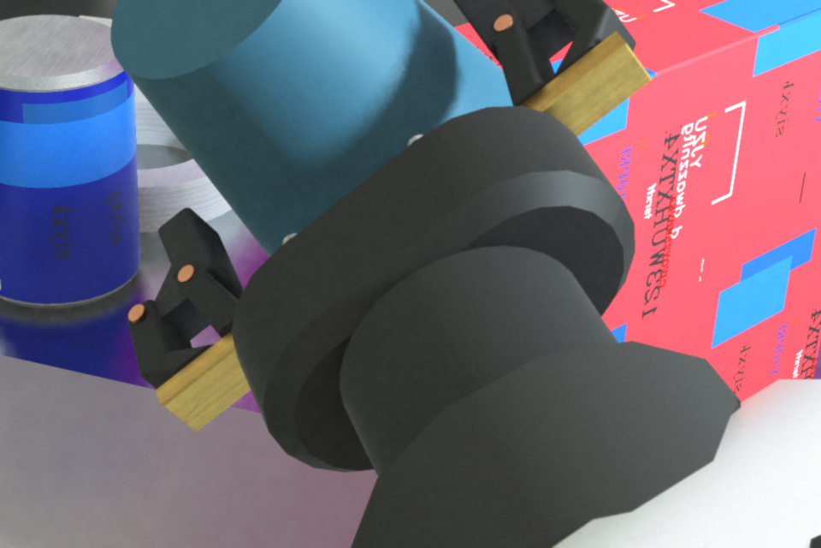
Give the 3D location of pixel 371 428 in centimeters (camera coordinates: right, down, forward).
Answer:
(-0.7, 3.0, 34.5)

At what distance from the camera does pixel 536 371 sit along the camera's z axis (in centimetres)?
30.6

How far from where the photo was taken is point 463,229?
0.35 meters

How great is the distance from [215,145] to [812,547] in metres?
0.19

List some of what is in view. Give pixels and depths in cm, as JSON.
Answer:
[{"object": "can", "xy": [65, 163], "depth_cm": 74.8}]

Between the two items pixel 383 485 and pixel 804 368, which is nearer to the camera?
pixel 383 485

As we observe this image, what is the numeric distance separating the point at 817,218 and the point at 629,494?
0.34 m

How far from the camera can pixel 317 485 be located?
0.68m

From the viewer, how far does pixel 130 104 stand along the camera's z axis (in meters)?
0.77

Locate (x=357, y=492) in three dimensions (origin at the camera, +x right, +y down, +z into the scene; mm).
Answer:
(-20, 83, 680)

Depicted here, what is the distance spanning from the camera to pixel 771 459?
0.28 meters

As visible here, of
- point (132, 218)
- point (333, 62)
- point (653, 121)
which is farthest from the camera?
point (132, 218)

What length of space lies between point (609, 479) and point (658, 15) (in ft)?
0.92

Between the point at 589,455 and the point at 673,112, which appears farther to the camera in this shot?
the point at 673,112

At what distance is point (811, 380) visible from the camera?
1.032 feet

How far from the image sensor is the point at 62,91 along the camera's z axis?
732 mm

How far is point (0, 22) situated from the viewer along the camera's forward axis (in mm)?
777

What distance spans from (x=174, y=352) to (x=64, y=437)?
0.31 m
